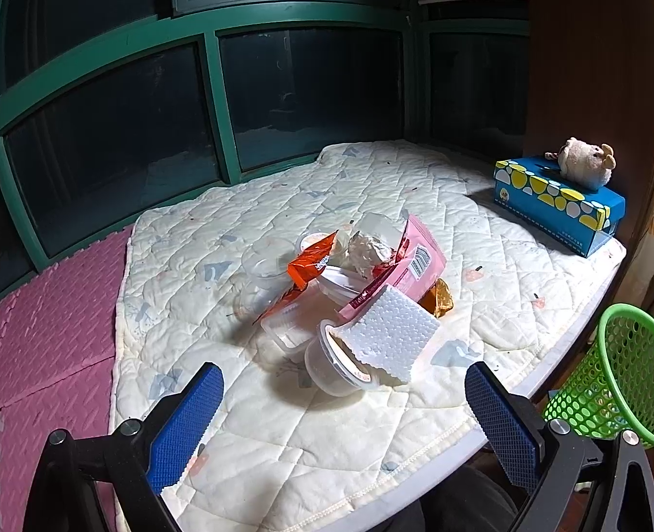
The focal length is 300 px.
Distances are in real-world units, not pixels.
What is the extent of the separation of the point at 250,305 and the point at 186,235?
0.267 m

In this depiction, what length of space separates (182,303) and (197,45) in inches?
23.82

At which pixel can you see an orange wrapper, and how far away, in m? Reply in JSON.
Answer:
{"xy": [310, 261], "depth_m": 0.252}

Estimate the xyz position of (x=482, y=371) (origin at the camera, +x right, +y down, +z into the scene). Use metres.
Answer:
(0.056, 0.038, 0.093)

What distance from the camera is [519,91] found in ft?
1.807

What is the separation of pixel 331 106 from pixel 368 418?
2.628 feet

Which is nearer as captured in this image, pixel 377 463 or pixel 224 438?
pixel 377 463

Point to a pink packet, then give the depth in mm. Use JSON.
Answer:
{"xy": [412, 261], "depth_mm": 256}

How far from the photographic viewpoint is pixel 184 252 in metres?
0.466

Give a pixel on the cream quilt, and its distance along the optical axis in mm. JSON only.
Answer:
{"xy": [293, 460], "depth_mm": 194}

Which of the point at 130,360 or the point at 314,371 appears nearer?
the point at 314,371

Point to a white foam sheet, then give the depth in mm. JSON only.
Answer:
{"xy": [392, 339], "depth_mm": 228}

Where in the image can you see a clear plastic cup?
(330, 368)

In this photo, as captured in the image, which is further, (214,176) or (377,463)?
(214,176)

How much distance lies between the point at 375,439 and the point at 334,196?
0.469 meters

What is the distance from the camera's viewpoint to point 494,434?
0.075 metres

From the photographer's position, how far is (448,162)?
702 mm

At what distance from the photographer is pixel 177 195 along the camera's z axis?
0.694 metres

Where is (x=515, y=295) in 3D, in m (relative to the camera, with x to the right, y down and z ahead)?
(0.225, 0.033, 0.306)

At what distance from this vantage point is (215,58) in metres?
0.545

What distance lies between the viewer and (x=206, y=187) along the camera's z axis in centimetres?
71.3

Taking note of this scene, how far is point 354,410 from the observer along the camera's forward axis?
0.225 meters
